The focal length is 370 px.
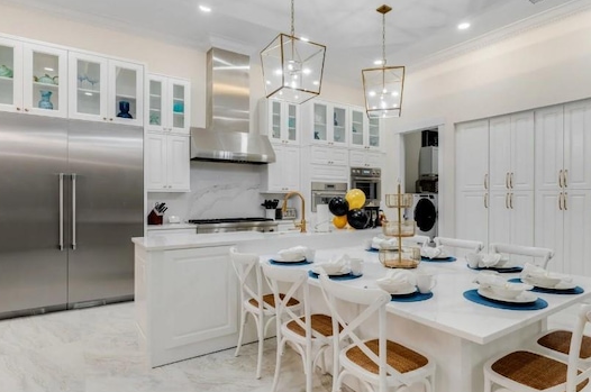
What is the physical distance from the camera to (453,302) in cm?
158

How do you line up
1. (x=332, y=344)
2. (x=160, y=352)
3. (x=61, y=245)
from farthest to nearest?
(x=61, y=245)
(x=160, y=352)
(x=332, y=344)

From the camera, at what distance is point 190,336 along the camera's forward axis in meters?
2.65

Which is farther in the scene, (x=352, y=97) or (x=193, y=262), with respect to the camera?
(x=352, y=97)

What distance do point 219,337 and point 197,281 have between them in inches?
19.1

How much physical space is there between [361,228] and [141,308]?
1958 mm

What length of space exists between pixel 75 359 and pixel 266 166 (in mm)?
3323

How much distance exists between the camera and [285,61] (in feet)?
8.58

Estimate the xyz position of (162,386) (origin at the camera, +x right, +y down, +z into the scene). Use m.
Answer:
(-0.82, 1.18, 2.30)

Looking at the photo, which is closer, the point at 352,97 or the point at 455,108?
the point at 455,108

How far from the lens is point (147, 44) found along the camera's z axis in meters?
4.78

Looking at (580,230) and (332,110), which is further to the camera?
(332,110)

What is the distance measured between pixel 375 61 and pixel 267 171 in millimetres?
2295

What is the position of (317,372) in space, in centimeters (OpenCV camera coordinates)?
(15, 118, 244)

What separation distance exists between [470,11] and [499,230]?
2680 mm

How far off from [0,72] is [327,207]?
3.34 m

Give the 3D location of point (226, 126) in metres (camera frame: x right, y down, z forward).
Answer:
(-0.93, -0.94, 5.01)

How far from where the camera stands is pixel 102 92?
159 inches

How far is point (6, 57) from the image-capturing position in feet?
11.9

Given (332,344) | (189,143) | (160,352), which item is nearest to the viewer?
(332,344)

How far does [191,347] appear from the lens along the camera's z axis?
2690 millimetres

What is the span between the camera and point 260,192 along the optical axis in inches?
220

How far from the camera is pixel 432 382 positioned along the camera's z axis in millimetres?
1603
